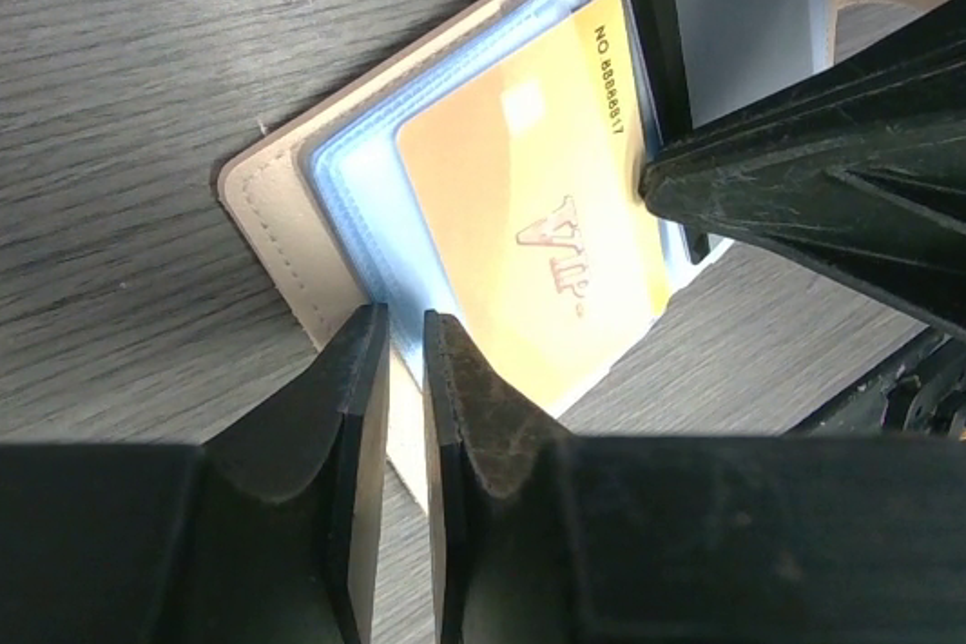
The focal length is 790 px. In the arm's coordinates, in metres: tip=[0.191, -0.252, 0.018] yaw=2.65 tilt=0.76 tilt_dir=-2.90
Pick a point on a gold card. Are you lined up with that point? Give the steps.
Gold card: at (524, 151)
Going straight down, the gripper lands at: (375, 310)
Error right in the image ~ 0.030 m
Error up in the image ~ 0.029 m
Image right, in the arm's axes = (cos(yaw), sin(yaw)) = (cos(2.65), sin(2.65)) = (-0.882, 0.472)
Image up, in the arm's axes = (-sin(yaw), cos(yaw)) = (-0.472, -0.882)
Move = error right * image right + error up * image up = 0.030 * (-0.882, 0.472) + 0.029 * (-0.472, -0.882) = (-0.040, -0.011) m
New position = tip + move = (0.191, -0.252) + (-0.040, -0.011) = (0.151, -0.263) m
Length of the move = sqrt((-0.040)**2 + (-0.011)**2) = 0.041 m
Lined up (within 0.02 m)? 0.041 >= 0.02, so no
